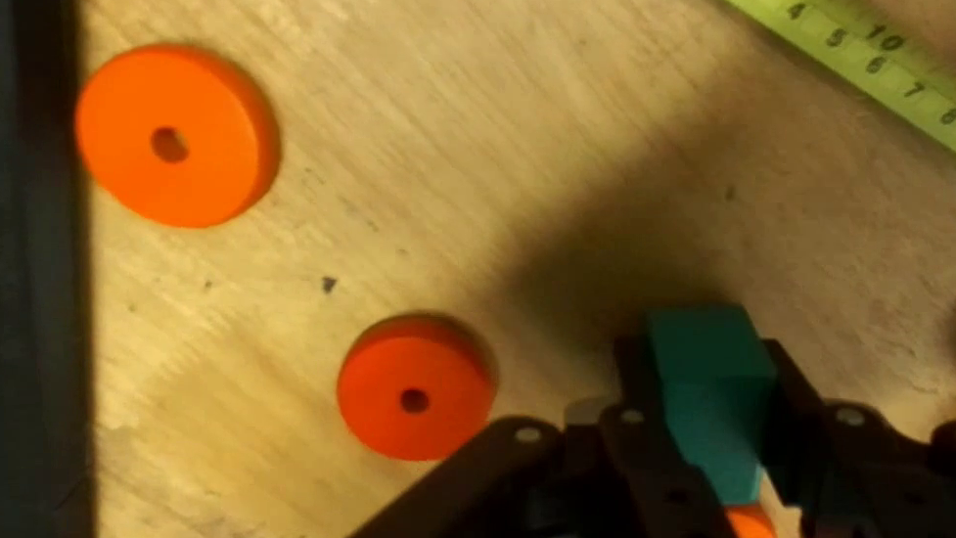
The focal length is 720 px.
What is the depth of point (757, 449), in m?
0.148
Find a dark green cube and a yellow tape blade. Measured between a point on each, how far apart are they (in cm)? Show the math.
Dark green cube: at (719, 417), depth ≈ 14.4 cm
Yellow tape blade: at (871, 59), depth ≈ 13.9 cm
Difference in the image plane ≈ 7.6 cm
Depth difference = 14.4 - 13.9 = 0.5 cm
Straight-line distance = √(difference in the image plane² + depth difference²) = √(7.6² + 0.5²) = 7.6 cm
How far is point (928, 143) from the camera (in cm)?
15.5
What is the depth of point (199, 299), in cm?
16.9
